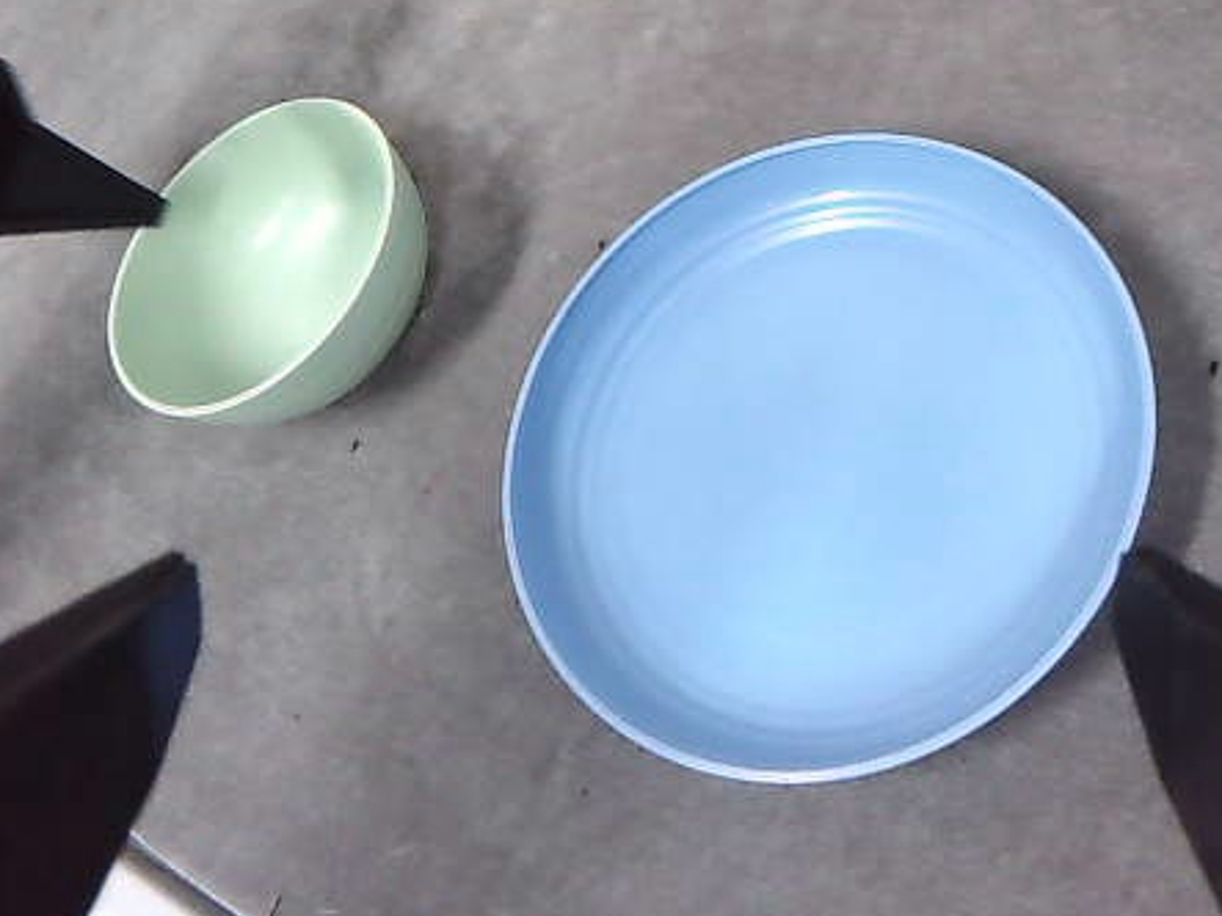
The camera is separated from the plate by 377 mm.
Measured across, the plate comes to 190 mm.
